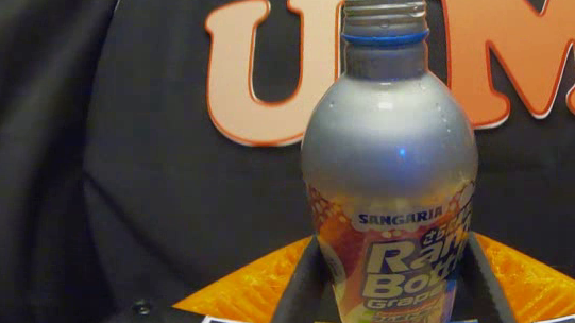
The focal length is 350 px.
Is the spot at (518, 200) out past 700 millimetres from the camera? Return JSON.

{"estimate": false}

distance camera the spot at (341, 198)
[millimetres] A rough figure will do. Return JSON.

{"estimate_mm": 98}

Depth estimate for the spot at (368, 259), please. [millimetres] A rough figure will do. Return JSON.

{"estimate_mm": 109}

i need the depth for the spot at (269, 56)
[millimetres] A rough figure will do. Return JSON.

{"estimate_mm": 548}

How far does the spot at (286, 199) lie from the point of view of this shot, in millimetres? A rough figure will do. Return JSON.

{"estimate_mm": 530}

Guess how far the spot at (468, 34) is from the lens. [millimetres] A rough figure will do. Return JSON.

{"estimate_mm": 399}

